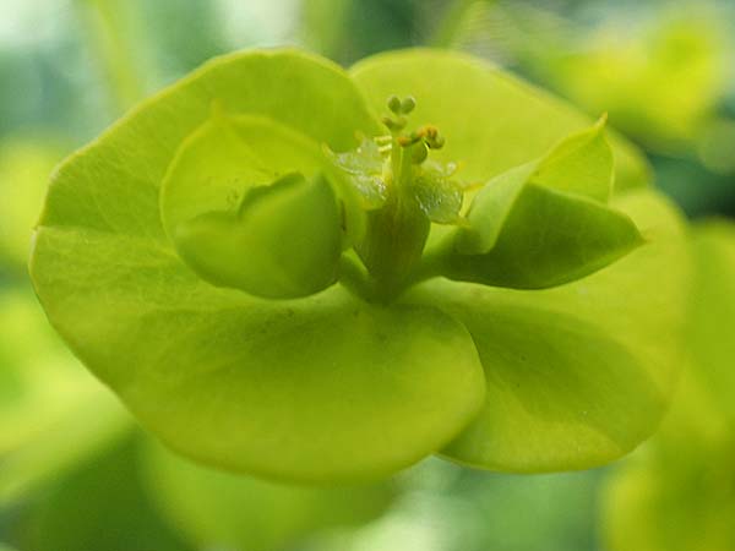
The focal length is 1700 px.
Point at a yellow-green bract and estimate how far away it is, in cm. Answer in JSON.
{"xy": [384, 276], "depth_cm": 5.3}
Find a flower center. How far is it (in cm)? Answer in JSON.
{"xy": [401, 196], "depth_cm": 5.2}
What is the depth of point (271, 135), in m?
0.048
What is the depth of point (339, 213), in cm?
5.0
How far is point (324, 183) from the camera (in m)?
0.049
